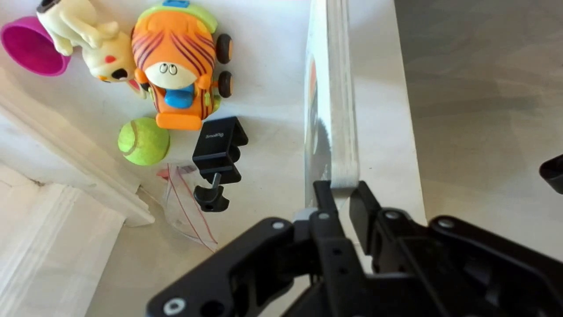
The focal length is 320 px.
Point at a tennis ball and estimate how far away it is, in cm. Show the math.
Location: (143, 140)
Edges: (124, 125), (163, 158)
Size in the image = sqrt((163 - 124)^2 + (158 - 125)^2) = 51 px
True size ≈ 6.4 cm
Depth = focal length * true size / size in the image = 320 * 6.4 / 51 = 40.2 cm
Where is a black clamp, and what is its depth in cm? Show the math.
Location: (223, 137)
Edges: (208, 211), (226, 118)
Size in the image = sqrt((226 - 208)^2 + (211 - 118)^2) = 95 px
True size ≈ 12.6 cm
Depth = focal length * true size / size in the image = 320 * 12.6 / 95 = 42.4 cm
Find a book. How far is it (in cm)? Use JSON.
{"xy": [331, 131], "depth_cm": 15.6}
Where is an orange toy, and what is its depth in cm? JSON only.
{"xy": [177, 51], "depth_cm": 29.6}
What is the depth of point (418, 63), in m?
0.996
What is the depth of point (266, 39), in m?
0.341
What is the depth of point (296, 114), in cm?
42.1
